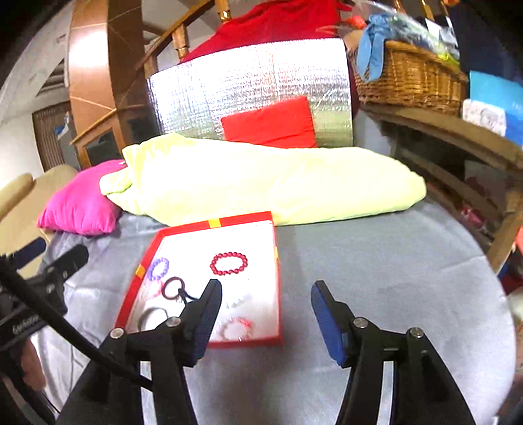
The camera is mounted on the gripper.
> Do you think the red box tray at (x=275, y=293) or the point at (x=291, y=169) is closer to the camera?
The red box tray at (x=275, y=293)
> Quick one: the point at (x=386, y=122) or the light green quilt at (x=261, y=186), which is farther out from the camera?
The point at (x=386, y=122)
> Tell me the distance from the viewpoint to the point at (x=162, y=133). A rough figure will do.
89 centimetres
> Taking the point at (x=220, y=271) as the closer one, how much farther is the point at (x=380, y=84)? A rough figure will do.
11 centimetres
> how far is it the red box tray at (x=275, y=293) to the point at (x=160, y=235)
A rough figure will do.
31 centimetres
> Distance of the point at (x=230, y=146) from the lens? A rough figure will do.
48 centimetres
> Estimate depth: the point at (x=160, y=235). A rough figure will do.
42 centimetres
